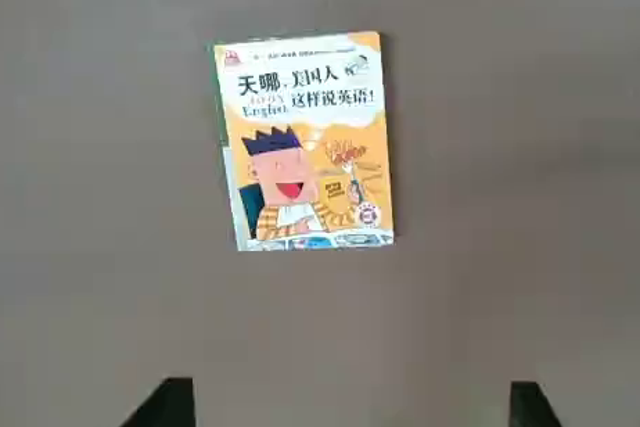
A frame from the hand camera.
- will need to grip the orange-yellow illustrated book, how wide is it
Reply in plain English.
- About 7.1 inches across.
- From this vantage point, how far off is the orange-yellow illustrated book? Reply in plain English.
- Roughly 22.4 inches from the viewpoint.
